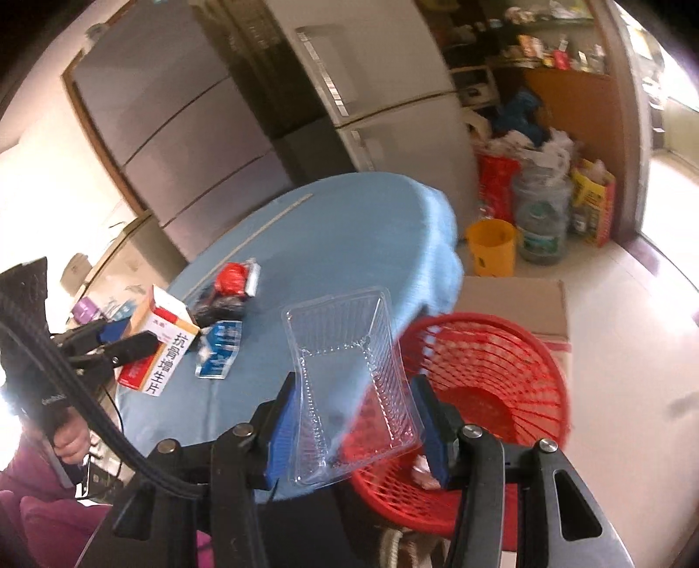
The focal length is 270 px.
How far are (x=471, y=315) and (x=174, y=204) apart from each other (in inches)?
42.17

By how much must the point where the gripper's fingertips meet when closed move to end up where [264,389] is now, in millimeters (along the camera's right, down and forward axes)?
(-100, 54, 149)

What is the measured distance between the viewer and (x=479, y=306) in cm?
43.5

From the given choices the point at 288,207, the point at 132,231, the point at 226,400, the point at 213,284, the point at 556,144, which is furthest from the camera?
the point at 132,231

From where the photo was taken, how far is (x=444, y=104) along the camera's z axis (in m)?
0.77

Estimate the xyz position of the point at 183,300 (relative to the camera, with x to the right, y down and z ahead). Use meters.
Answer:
(-0.435, -0.017, 0.590)

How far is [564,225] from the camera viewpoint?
0.77m

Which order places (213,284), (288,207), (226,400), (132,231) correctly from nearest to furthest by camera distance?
(226,400)
(213,284)
(288,207)
(132,231)

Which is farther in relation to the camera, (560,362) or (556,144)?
(556,144)

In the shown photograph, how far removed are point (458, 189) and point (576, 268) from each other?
61.4 cm

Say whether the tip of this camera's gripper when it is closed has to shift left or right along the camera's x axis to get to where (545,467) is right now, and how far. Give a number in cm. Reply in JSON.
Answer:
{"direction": "right", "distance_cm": 5.3}

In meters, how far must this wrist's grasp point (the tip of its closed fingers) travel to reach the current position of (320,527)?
0.18

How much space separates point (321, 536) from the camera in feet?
0.59

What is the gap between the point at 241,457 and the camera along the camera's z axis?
63 mm

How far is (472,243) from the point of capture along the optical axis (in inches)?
33.96

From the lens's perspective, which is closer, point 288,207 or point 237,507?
point 237,507

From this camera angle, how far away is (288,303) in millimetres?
371

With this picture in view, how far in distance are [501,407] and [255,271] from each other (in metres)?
0.47

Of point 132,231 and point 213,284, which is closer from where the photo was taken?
point 213,284

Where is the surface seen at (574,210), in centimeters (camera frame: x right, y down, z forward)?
(94.6, -41.5, 80.8)

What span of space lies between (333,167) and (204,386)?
150.9cm

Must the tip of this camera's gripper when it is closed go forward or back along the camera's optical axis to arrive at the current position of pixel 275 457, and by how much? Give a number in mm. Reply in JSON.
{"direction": "back", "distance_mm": 58}

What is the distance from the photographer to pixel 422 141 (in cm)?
86.4

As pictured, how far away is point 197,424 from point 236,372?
0.09m

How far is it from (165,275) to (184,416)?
1.10 meters

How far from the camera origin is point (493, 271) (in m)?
0.87

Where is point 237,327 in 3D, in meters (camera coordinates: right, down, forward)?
(-0.176, 0.030, 0.381)
